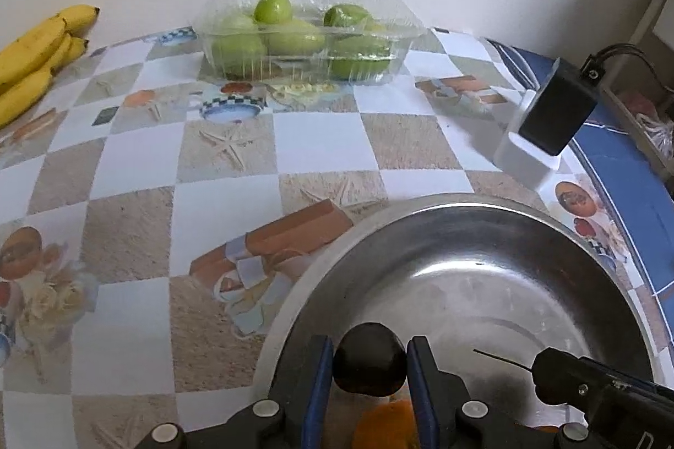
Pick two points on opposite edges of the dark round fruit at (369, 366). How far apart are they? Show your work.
Actual size ≈ 2.9 cm
Endpoints: (366, 395), (376, 322)
Size in the image = √((376 - 366)² + (395 - 322)²) = 74 px
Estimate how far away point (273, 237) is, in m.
0.182
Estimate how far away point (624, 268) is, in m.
0.231
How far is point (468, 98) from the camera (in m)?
0.292
